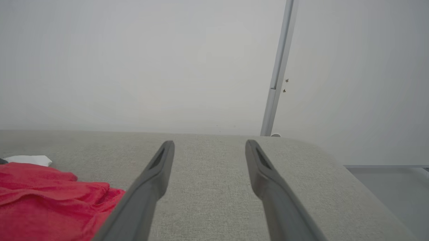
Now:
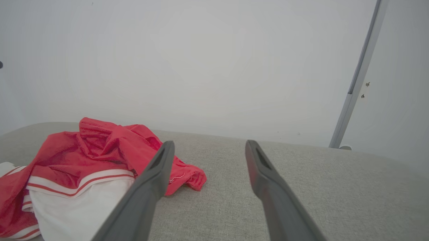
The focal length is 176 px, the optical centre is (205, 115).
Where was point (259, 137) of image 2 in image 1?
[202, 131]
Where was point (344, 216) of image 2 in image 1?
[249, 188]
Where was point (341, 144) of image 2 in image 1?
[272, 133]
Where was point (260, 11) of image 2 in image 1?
[191, 14]
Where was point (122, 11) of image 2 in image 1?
[48, 6]
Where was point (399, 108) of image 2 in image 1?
[313, 99]
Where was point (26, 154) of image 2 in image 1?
out of view
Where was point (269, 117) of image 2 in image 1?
[208, 112]
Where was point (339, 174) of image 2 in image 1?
hidden
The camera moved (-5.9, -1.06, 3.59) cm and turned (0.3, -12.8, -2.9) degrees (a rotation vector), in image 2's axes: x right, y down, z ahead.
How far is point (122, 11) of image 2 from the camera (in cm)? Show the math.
In image 1: (48, 6)
Lens distortion: too large to triangulate
Estimated depth ≈ 51.6 cm
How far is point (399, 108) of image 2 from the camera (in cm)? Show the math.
In image 1: (313, 99)
Lens distortion: too large to triangulate
Estimated depth ≈ 55.3 cm
